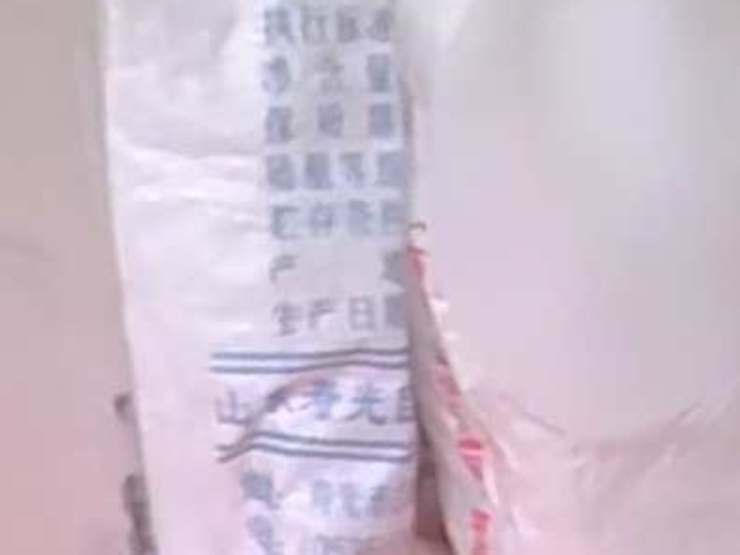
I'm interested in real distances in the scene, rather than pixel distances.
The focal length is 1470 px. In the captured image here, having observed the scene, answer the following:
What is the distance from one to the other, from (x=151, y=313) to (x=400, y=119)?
20.1 cm

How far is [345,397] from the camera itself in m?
0.967

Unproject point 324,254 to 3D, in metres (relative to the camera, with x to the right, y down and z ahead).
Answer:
(-0.028, -0.014, 0.934)

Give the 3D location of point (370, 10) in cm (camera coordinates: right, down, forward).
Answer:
(0.1, -16.5, 91.5)

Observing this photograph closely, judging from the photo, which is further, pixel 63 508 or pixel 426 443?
pixel 426 443

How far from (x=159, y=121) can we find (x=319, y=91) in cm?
9.9

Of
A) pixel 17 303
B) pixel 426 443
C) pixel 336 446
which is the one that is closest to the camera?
pixel 17 303

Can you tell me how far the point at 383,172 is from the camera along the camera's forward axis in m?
0.944

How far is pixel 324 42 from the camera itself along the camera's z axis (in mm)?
909

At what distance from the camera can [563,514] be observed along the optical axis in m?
1.001

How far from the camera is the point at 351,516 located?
0.985m

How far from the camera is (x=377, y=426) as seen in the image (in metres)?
0.978

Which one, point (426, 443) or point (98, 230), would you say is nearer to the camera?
point (98, 230)

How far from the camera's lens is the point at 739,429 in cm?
100.5

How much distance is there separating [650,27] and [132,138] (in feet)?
1.147

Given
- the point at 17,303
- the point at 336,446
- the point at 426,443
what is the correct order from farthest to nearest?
the point at 426,443 → the point at 336,446 → the point at 17,303

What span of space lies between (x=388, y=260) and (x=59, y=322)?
0.685 feet

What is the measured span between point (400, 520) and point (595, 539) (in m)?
0.138

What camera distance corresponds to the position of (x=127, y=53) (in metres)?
0.882

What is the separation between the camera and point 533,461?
98.1cm

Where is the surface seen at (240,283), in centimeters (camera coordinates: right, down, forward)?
(-8.1, 0.4, 93.5)

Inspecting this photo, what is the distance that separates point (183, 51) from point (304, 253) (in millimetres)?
144
